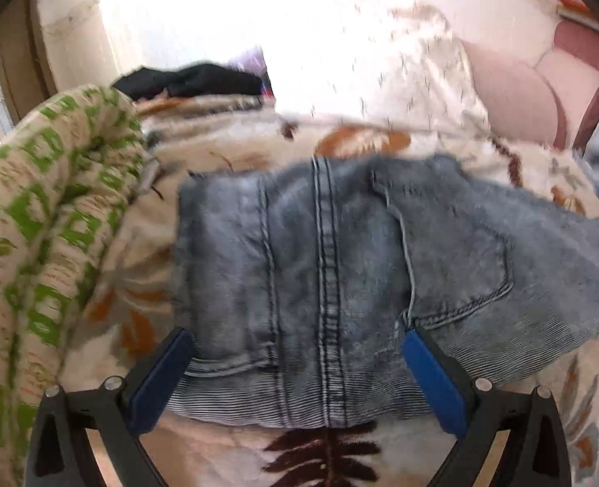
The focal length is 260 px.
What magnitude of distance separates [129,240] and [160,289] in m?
0.08

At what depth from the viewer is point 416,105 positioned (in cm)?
32.3

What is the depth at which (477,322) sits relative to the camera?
0.424 ft

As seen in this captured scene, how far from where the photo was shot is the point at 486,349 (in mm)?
105

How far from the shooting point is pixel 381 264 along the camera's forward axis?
0.14 m

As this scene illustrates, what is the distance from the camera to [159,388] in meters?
0.07

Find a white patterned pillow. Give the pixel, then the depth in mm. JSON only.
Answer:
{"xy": [404, 74], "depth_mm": 297}

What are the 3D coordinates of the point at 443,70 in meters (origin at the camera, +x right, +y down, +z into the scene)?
(0.235, -0.284, 0.293)

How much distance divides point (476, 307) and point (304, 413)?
0.14 m

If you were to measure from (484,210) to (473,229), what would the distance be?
0.120 feet

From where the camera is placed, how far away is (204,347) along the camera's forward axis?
0.395ft

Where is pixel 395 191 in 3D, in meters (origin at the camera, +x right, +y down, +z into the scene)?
(0.070, -0.038, 0.173)

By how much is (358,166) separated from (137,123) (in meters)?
0.31

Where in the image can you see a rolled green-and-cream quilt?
[44,219]

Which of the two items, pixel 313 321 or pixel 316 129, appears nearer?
pixel 313 321

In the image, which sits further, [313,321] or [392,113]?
[392,113]

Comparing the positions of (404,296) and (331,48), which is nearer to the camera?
(404,296)

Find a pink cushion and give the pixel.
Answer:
(516,94)

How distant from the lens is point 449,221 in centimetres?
19.3

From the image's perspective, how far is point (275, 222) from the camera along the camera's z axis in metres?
0.15

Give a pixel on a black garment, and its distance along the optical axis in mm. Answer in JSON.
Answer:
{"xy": [193, 80], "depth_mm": 366}
